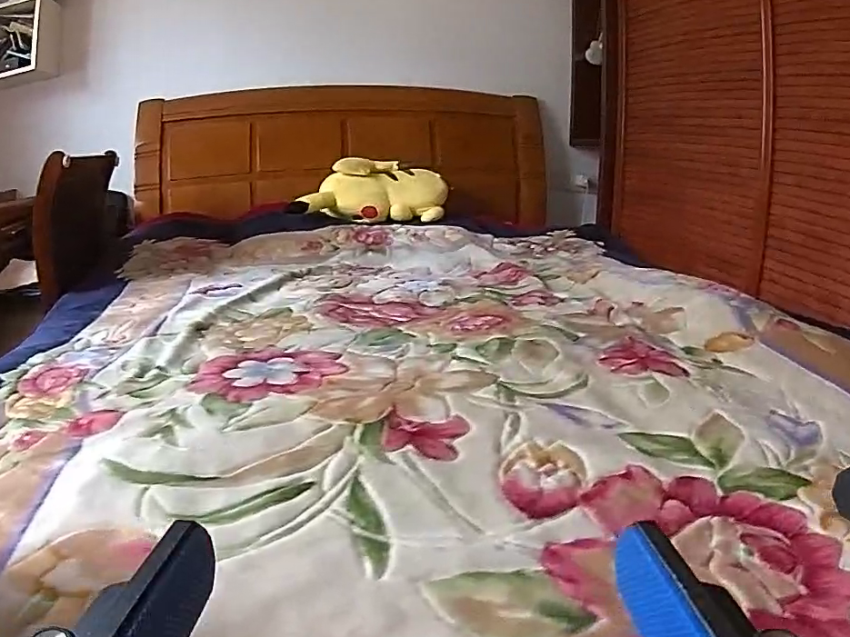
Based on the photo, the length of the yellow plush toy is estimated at 1.2 feet.
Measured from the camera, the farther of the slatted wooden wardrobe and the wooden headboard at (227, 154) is the wooden headboard.
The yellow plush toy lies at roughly 5.2 feet from the camera.
